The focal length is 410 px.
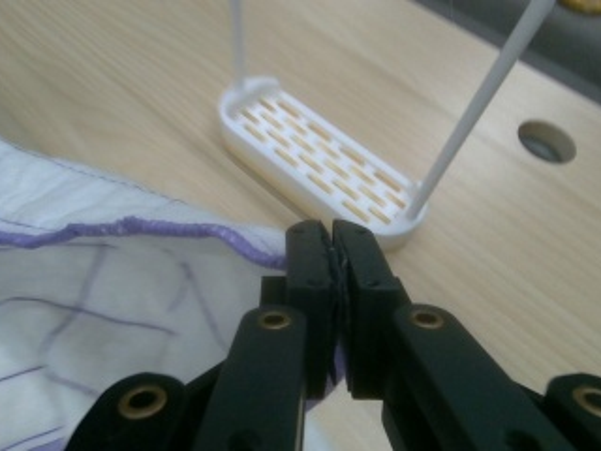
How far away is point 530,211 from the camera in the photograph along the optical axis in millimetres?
310

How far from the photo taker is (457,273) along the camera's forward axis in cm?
27.5

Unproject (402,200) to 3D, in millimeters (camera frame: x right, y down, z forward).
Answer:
(71, -18, 286)

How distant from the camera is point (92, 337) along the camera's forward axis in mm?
228

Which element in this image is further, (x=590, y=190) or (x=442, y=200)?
(x=590, y=190)

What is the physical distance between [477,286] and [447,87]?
0.20 metres

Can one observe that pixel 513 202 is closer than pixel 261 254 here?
No

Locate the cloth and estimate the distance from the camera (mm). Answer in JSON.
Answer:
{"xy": [77, 282], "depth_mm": 240}

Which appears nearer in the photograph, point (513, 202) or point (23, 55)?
point (513, 202)

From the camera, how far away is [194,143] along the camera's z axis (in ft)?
1.01

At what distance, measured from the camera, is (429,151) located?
1.084 feet

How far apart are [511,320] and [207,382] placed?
0.25 meters

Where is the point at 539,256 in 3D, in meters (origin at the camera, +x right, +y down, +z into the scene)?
(0.167, 0.022, 0.290)

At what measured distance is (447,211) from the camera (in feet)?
0.99

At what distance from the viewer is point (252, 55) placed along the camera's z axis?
37.0cm

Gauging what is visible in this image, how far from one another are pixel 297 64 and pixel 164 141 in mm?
144

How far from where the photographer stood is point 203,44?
0.37 metres

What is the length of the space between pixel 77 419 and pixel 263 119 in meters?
0.23
